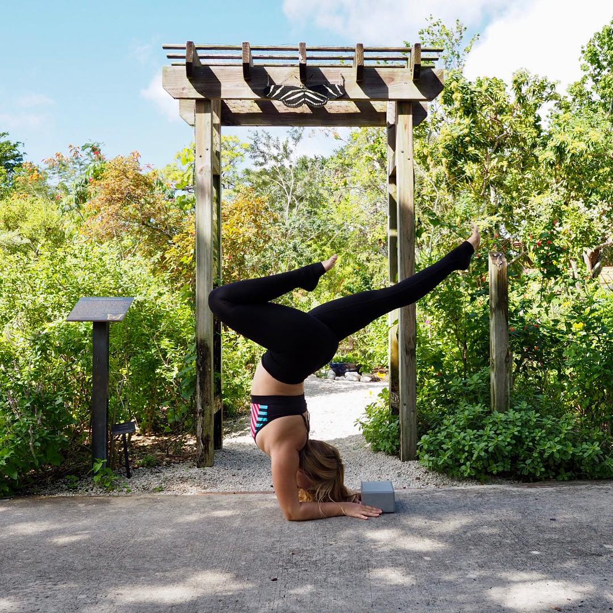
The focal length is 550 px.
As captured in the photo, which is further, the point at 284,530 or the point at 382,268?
the point at 382,268

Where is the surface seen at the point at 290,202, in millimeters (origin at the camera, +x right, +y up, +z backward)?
(-643, 4269, -22812)

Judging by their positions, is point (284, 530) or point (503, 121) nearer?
point (284, 530)

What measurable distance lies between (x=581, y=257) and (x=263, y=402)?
1052cm

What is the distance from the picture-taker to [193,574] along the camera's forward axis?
217cm

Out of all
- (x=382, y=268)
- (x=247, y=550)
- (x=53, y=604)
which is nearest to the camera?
(x=53, y=604)

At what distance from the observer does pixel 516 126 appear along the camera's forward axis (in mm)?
11375

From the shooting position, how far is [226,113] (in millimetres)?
4652

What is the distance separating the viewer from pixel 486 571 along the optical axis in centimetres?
215

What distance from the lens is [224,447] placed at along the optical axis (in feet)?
15.9

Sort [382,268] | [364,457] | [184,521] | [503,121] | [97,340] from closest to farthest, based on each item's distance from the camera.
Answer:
[184,521] < [97,340] < [364,457] < [503,121] < [382,268]

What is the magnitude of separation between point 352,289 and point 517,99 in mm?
6264

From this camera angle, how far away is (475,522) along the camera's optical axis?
8.79ft

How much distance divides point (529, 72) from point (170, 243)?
7.94 meters

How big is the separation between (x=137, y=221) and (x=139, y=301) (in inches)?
222

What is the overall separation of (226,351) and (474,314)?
239 centimetres

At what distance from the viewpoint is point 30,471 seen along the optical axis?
3.74 metres

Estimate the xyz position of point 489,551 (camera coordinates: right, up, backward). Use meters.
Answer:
(0.77, -1.03, -2.34)

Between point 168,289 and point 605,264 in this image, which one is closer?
point 168,289

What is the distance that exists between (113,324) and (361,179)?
11.4 metres

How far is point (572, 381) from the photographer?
4.06 m

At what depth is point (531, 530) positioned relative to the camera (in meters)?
2.56

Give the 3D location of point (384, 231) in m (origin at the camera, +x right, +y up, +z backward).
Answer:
(2.05, 1.98, -14.57)
